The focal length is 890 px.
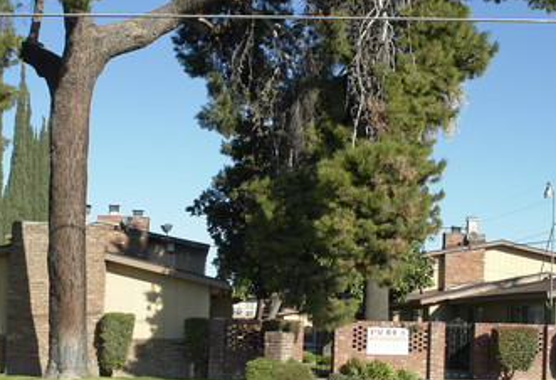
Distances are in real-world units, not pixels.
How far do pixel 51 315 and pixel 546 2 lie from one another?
1491cm

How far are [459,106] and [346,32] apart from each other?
356 centimetres

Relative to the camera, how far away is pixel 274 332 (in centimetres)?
2228

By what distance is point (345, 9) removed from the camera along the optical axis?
75.7 ft

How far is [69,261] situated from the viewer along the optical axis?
22.0 metres

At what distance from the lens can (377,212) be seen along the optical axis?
65.3ft

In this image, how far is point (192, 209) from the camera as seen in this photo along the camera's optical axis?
3044cm

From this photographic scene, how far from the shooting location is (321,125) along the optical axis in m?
22.6

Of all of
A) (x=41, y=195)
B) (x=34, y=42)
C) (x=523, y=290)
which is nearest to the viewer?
(x=34, y=42)

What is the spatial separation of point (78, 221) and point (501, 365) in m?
12.2

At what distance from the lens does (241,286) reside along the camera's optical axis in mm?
28429

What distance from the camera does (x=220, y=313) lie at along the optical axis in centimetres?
3202

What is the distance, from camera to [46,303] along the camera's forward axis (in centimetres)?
2610

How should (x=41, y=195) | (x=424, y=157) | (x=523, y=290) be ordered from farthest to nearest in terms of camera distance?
1. (x=41, y=195)
2. (x=523, y=290)
3. (x=424, y=157)

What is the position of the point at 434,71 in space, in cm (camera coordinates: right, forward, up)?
(380, 2154, 287)

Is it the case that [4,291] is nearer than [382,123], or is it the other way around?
[382,123]

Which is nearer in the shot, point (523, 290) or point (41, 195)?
point (523, 290)

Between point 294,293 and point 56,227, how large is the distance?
20.2 ft

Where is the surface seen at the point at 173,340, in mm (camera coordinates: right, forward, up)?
(-3073, 26367, -4457)

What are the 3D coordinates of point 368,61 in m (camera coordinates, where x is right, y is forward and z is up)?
(2.24, 21.95, 3.15)

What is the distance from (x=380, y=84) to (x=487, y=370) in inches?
366

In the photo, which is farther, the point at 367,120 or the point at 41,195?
the point at 41,195

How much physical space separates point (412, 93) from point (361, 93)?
131 centimetres
